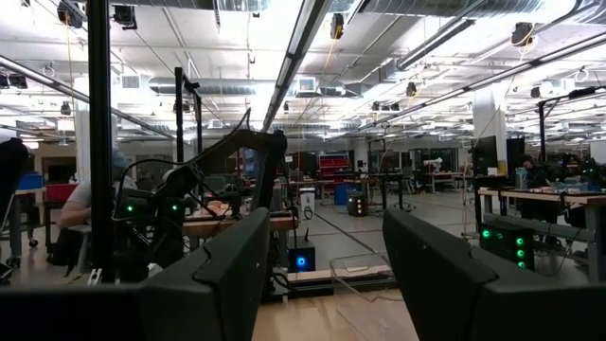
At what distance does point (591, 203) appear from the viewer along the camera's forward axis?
8.160 ft

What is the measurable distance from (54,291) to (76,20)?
4325mm

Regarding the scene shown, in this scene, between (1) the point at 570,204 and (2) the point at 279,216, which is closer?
(2) the point at 279,216

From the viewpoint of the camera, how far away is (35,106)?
207.40 inches

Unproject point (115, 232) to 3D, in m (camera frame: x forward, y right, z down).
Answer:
(0.698, -0.424, 0.148)

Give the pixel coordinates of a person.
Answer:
[81,213]

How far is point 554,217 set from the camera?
308.2 centimetres

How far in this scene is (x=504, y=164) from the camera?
3.685 meters

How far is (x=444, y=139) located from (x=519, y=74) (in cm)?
172.8

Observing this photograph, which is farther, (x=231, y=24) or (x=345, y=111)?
(x=345, y=111)

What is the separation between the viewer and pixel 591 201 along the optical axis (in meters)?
2.484

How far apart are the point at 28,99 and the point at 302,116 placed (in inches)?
187.62

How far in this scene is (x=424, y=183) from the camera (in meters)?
6.012

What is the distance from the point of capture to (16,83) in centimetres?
490.2

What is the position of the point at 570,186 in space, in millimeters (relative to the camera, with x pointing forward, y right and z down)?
(2902, 2557, 175)

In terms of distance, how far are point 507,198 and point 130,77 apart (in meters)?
5.457

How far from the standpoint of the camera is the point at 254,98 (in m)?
5.556

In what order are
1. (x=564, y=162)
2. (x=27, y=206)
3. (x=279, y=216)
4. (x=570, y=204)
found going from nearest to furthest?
(x=279, y=216)
(x=570, y=204)
(x=564, y=162)
(x=27, y=206)
